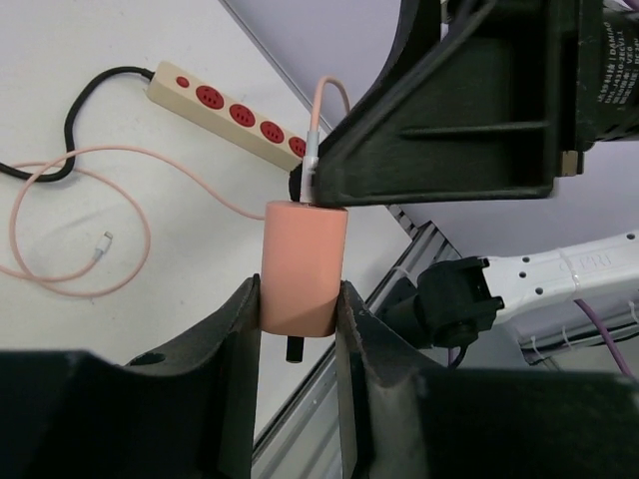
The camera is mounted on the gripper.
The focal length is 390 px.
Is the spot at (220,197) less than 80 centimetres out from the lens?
yes
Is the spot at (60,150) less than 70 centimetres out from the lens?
yes
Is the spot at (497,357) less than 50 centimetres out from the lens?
no
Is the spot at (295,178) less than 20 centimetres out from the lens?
yes
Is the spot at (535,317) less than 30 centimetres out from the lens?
no
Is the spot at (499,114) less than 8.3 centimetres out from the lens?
no
